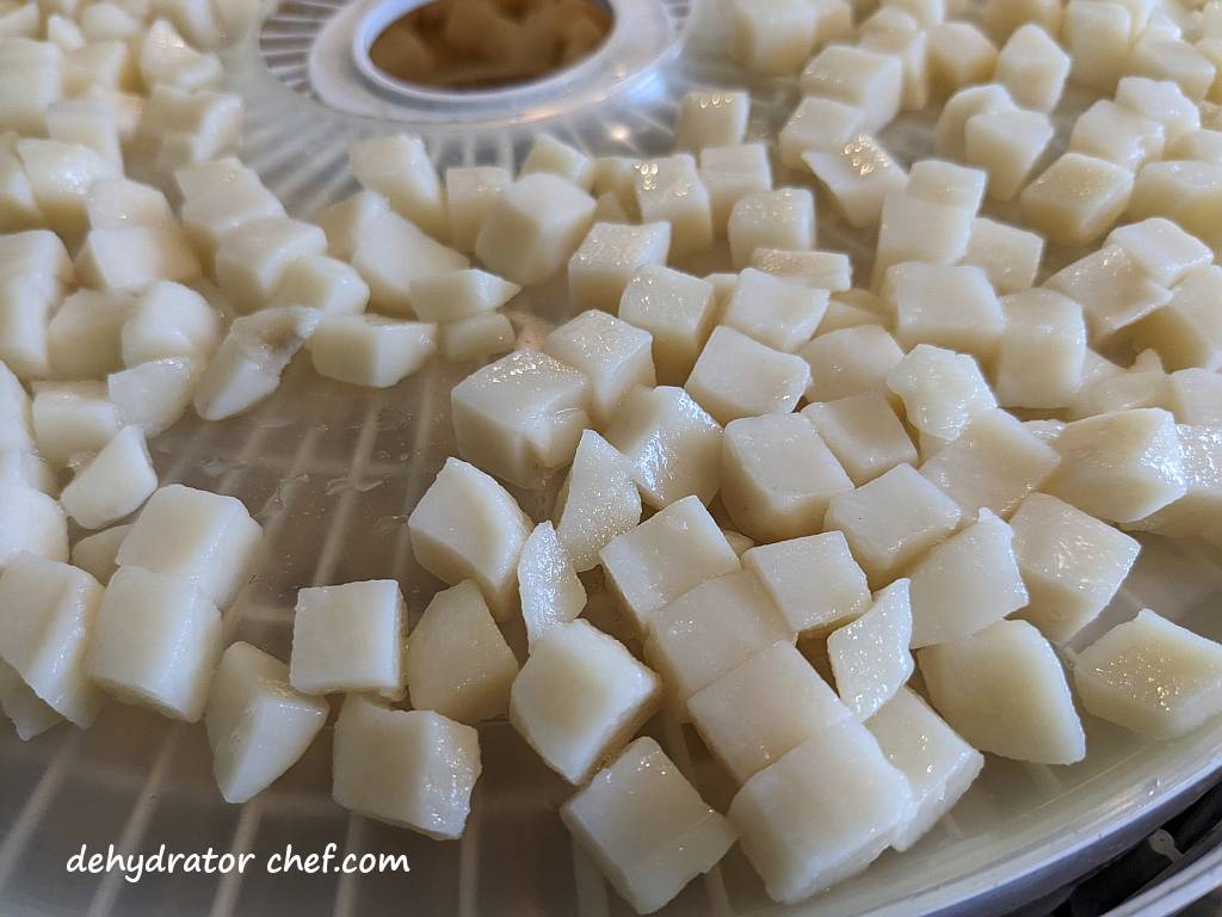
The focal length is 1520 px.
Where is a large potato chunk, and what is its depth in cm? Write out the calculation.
Position in the image: (1006, 694)
Endpoints: (926, 647), (1085, 751)
Size in pixels = √((1085 - 926)² + (751 - 647)²) = 190 px
Actual size ≈ 1.6 cm
Distance = focal length × actual size / size in pixels = 1520 × 1.6 / 190 = 12.8 cm
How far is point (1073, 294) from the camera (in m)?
0.16
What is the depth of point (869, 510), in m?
0.14
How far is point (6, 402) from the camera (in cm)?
15.7
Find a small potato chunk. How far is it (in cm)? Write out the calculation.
Position in the image: (820, 812)
Endpoints: (754, 866), (883, 758)
Size in pixels = √((883 - 754)² + (866 - 758)²) = 168 px
Actual size ≈ 1.4 cm
Distance = focal length × actual size / size in pixels = 1520 × 1.4 / 168 = 12.7 cm
